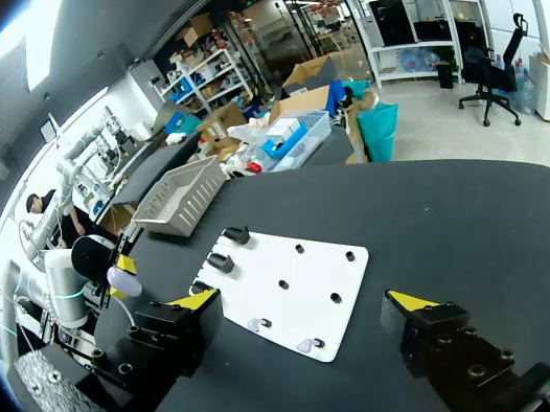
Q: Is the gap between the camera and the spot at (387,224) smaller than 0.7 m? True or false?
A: true
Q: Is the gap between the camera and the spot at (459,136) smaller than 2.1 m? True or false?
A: true
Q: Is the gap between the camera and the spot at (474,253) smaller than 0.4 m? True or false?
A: true
